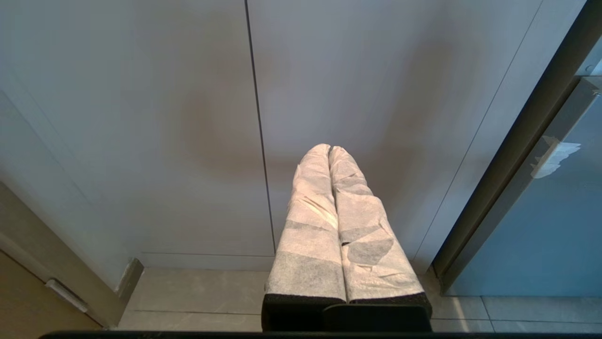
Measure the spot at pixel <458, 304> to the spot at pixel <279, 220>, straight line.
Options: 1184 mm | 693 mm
693 mm
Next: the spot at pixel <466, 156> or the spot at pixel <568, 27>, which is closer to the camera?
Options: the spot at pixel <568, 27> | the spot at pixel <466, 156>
the spot at pixel <568, 27>
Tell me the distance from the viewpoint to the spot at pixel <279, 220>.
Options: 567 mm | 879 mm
879 mm
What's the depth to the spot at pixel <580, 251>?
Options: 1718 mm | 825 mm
825 mm
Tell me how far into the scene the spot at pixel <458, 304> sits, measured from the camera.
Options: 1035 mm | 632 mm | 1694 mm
1035 mm
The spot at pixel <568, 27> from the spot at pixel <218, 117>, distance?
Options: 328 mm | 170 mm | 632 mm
632 mm
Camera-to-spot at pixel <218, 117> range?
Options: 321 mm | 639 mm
639 mm
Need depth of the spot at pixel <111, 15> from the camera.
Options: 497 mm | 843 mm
497 mm
